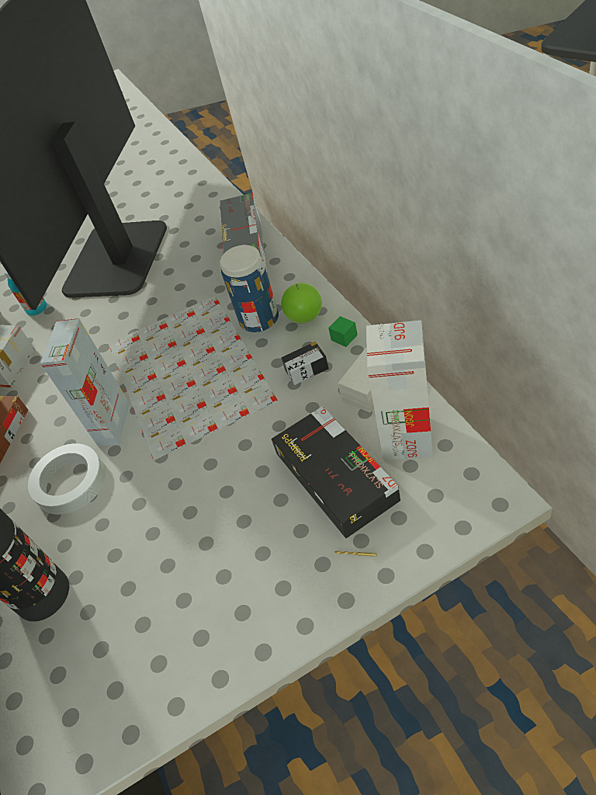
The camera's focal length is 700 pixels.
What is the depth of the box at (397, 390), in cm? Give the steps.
Real span: about 6.8 cm
Edges: (371, 393), (427, 388)
Span in pixels = sqrt((427 - 371)^2 + (393 - 388)^2) = 56 px
Depth = focal length * real span / span in pixels = 700 * 6.8 / 56 = 85.0 cm
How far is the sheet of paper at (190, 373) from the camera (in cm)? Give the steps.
Real span: about 20.9 cm
Edges: (130, 402), (246, 348)
Span in pixels = sqrt((246 - 130)^2 + (402 - 348)^2) = 128 px
Depth = focal length * real span / span in pixels = 700 * 20.9 / 128 = 114.3 cm
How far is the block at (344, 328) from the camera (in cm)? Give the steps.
Real span: about 4.4 cm
Edges: (333, 341), (352, 321)
Span in pixels = sqrt((352 - 333)^2 + (341 - 321)^2) = 28 px
Depth = focal length * real span / span in pixels = 700 * 4.4 / 28 = 110.0 cm
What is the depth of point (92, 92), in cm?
132.0
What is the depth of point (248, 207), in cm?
132.7
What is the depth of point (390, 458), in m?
0.98
